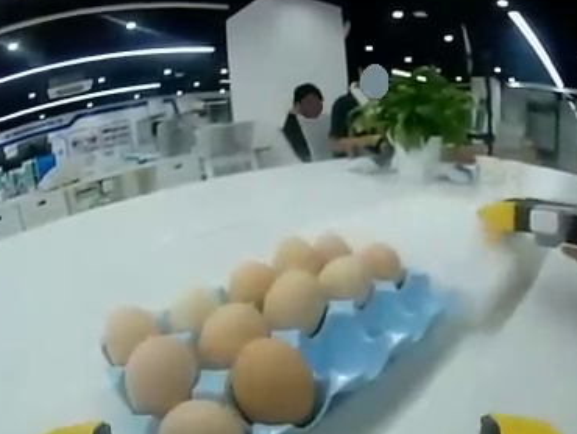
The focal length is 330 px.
Query: So how far is the spot at pixel (x=492, y=136) from the blue egg tray at (x=370, y=347)? Write 'missing' for anything that's not in the picture.
Result: 223.5 cm
Query: How far into the scene is the spot at pixel (x=490, y=191), counting from the camera?
Result: 76.6 cm
Query: Where along the depth axis is the spot at pixel (x=133, y=214), counting from the camera?
Result: 73.5 cm
